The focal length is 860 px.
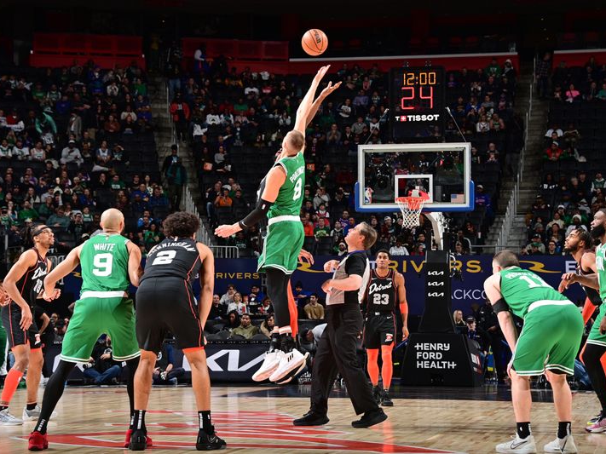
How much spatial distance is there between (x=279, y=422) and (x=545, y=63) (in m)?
20.3

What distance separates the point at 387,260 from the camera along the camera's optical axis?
12.3m

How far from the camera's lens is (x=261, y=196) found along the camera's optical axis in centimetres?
727

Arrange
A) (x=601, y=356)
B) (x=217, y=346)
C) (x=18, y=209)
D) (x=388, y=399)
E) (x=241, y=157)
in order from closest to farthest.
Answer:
(x=601, y=356) < (x=388, y=399) < (x=217, y=346) < (x=18, y=209) < (x=241, y=157)

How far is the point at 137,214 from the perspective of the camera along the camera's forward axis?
21119mm

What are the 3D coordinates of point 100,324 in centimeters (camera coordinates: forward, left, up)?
(731, 172, -83)

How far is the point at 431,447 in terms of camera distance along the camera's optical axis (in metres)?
7.14

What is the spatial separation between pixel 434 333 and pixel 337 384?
1.95 meters

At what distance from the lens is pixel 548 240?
19321mm

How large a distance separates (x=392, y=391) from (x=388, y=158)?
435cm

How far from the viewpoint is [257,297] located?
61.3 feet

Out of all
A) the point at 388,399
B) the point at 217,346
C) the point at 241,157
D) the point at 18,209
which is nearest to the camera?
the point at 388,399

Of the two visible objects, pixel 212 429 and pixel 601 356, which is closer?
pixel 212 429

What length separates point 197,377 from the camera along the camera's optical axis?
22.7ft

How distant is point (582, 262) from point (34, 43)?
24.3 m

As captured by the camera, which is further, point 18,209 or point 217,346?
point 18,209

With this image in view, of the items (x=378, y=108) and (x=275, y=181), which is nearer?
(x=275, y=181)

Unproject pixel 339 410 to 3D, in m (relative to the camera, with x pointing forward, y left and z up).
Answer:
(10.43, -0.44, -2.23)

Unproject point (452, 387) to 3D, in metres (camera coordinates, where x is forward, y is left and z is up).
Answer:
(14.37, -2.49, -2.67)

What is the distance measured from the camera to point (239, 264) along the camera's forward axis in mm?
18857

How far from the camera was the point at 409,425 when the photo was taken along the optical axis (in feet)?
29.1

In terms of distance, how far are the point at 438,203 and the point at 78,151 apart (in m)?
11.7

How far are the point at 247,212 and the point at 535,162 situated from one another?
8.39 meters
